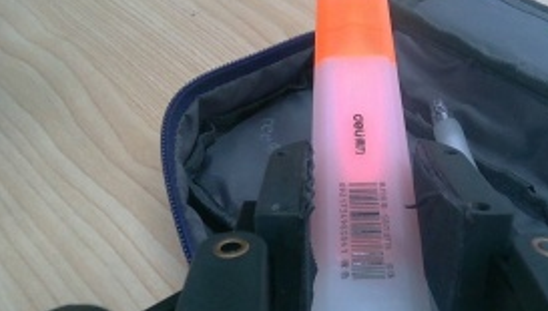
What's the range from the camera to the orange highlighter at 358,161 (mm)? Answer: 100 mm
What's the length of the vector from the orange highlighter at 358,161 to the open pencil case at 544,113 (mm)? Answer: 111 mm
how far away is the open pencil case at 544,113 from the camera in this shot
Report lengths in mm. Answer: 164 mm
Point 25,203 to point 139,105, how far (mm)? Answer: 69 mm
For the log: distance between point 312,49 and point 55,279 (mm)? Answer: 144 mm
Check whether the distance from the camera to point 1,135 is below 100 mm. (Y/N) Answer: N
